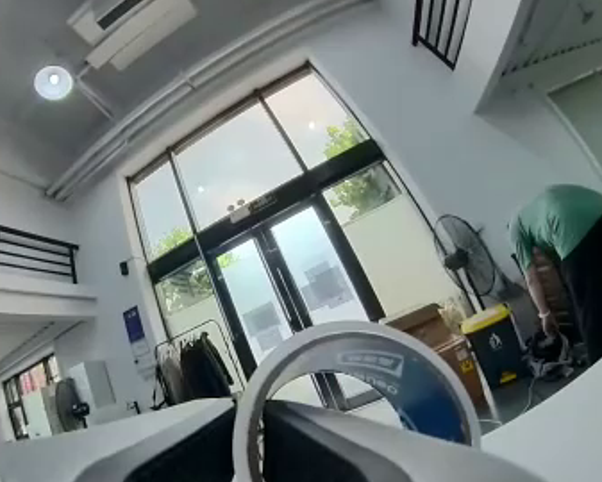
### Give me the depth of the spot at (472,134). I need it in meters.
2.74 metres

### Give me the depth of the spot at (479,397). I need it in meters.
1.70 metres

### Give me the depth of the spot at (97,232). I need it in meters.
3.51 metres

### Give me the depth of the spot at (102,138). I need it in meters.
3.37 metres

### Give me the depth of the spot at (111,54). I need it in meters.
2.72 metres

